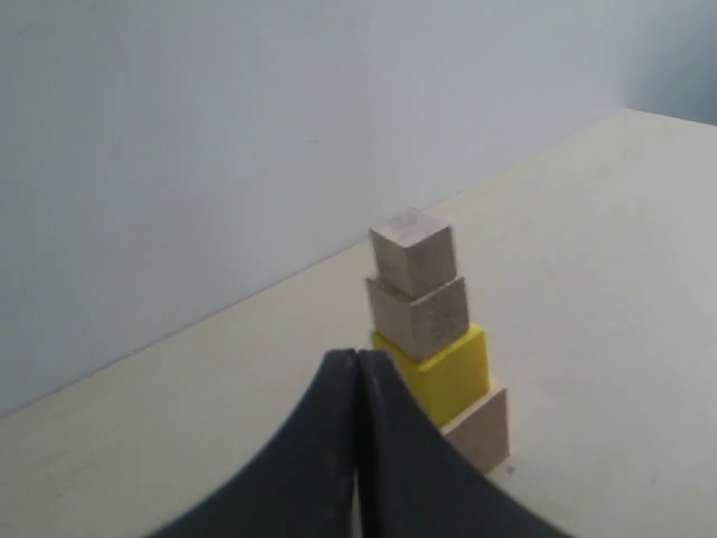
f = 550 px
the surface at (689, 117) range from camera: 115 cm.
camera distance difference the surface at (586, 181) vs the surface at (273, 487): 77 cm.
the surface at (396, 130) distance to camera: 73 cm.
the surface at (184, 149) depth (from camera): 59 cm.
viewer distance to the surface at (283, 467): 7 cm.
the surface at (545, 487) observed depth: 44 cm.
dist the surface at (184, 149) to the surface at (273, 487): 56 cm.
